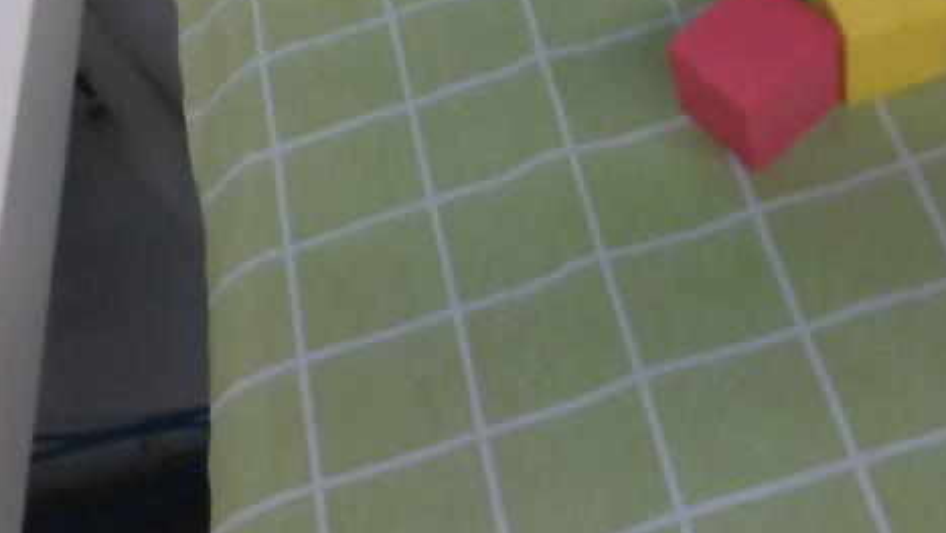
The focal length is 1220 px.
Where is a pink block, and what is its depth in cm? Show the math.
Position in the image: (758, 61)
Opposite edges: (702, 124), (814, 12)
Span in the image = √((814 − 702)² + (124 − 12)²) = 158 px
Real span ≈ 5.1 cm
Depth = focal length × real span ÷ span in the image = 1220 × 5.1 ÷ 158 = 39.4 cm
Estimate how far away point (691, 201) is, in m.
0.394
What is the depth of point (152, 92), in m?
0.744
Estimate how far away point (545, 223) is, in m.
0.400
